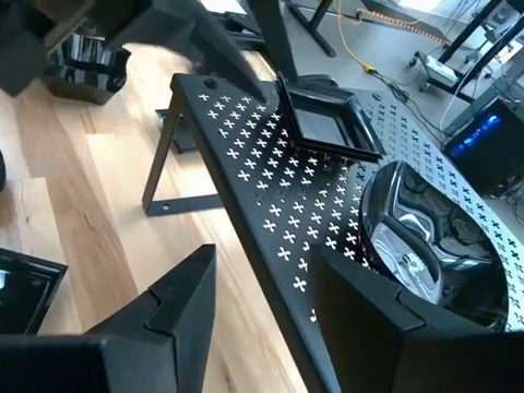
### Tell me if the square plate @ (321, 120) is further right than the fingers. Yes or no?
Yes

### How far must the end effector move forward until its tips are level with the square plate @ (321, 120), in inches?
Approx. 5.8 in.

